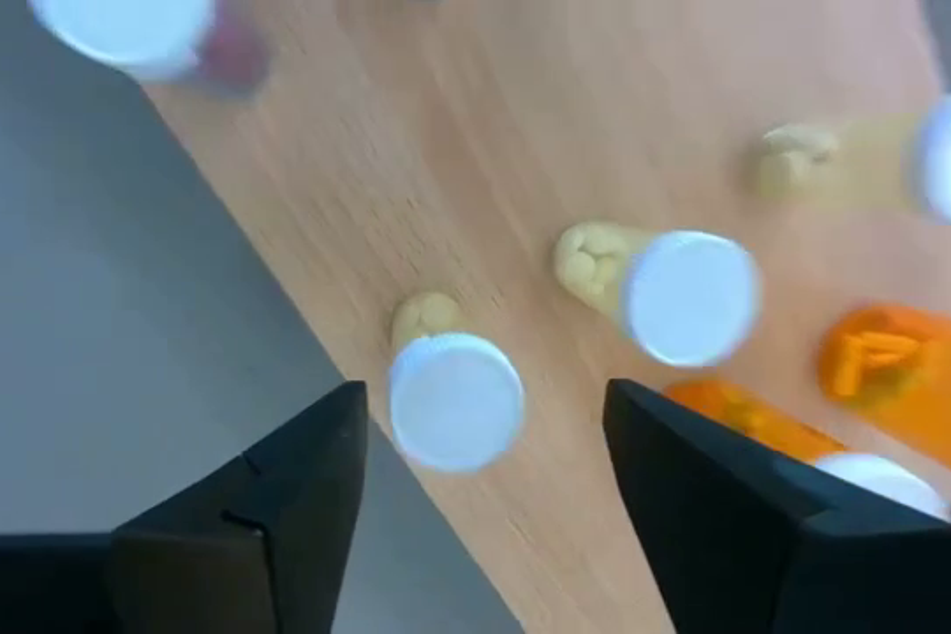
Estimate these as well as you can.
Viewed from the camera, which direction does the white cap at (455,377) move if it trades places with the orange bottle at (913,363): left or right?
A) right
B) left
A)
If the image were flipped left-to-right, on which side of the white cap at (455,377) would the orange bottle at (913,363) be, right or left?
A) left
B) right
A)
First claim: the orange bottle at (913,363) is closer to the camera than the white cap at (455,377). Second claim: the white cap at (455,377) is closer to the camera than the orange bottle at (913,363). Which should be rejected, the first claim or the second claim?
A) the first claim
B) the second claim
A)
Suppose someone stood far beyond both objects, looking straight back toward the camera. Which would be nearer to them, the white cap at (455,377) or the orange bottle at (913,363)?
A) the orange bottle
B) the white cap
A)
